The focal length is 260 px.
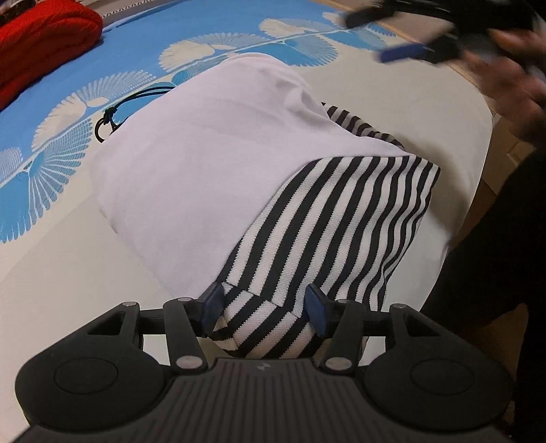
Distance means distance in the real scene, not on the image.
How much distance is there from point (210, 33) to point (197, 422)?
0.72 metres

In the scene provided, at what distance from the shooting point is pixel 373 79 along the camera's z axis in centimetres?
43.2

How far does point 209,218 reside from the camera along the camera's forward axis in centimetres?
14.8

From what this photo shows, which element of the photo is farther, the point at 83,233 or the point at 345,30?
the point at 345,30

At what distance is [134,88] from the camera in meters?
0.36

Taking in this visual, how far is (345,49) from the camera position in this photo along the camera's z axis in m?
0.51

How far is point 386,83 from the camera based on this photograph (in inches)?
17.06

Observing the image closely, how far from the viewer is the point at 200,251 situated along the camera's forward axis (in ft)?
0.48

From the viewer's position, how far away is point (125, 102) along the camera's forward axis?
1.116ft

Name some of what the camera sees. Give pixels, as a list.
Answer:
- small white garment (204, 153)
- folded red knit (44, 44)

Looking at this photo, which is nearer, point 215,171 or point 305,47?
point 215,171

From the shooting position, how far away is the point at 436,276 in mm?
232

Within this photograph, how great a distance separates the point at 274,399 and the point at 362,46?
789mm

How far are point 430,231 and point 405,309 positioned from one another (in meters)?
0.23

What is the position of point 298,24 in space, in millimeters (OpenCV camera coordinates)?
(96, -617, 582)

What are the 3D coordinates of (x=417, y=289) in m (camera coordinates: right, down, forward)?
(0.156, 0.065, 0.223)

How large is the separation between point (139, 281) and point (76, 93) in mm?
468

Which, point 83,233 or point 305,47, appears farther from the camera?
point 305,47
